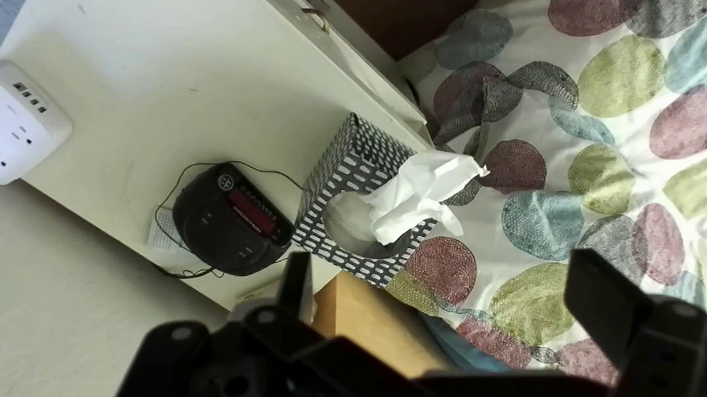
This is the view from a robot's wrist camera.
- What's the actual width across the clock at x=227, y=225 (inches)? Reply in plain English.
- The real width of the clock at x=227, y=225 is roughly 5.4 inches.
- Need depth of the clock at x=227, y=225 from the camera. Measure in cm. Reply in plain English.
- From where the picture was taken, the clock at x=227, y=225 is about 55.4 centimeters away.
